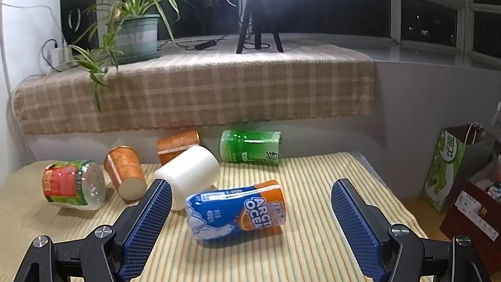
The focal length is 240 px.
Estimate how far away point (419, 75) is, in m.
0.48
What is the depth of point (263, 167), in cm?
44.4
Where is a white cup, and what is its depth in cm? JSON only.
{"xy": [189, 172], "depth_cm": 33.5}
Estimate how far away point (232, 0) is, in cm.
110.1
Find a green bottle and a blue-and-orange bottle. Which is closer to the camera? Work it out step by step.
Green bottle: pixel (250, 145), depth ≈ 44.0 cm
Blue-and-orange bottle: pixel (236, 211), depth ≈ 27.1 cm
Compare the depths: 27.1 < 44.0
Closer: blue-and-orange bottle
